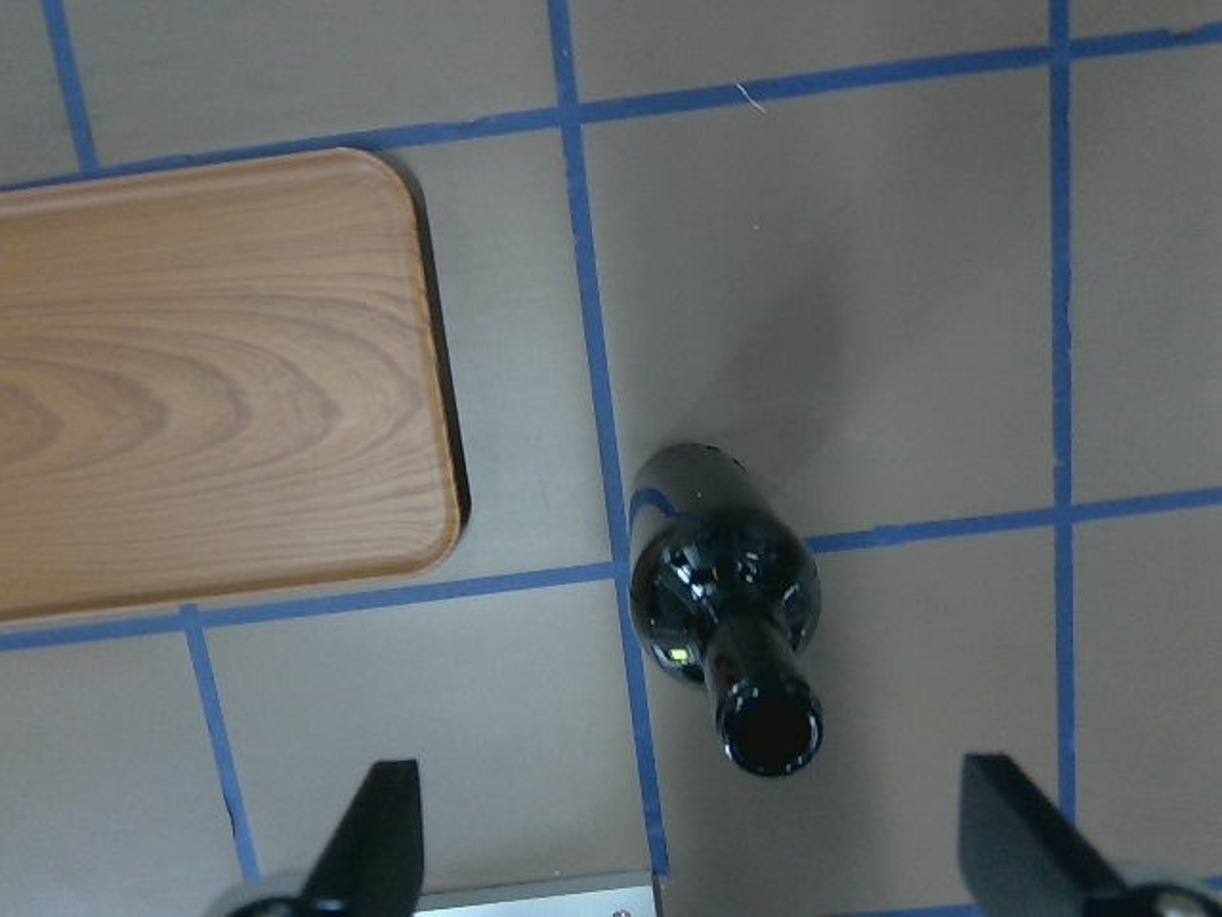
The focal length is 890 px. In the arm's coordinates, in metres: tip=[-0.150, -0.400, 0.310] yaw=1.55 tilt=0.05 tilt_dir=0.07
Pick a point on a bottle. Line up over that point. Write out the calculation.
Bottle: pixel (722, 577)
Spot straight below the gripper: (646, 511)
Offset right in the image ≈ 0.024 m
Offset up in the image ≈ -0.008 m
Image right, in the arm's axes = (cos(yaw), sin(yaw)) = (cos(1.55), sin(1.55)) = (0.021, 1.000)
Image up, in the arm's axes = (-sin(yaw), cos(yaw)) = (-1.000, 0.021)
Move = offset right · image right + offset up · image up = 0.024 · (0.021, 1.000) + (-0.008) · (-1.000, 0.021) = (0.009, 0.024) m
New position = tip + move = (-0.150, -0.400) + (0.009, 0.024) = (-0.141, -0.376) m
Length of the move = √(0.009² + 0.024²) = 0.026 m
Lined up already (within 0.02 m)? 0.026 ≥ 0.02, so no
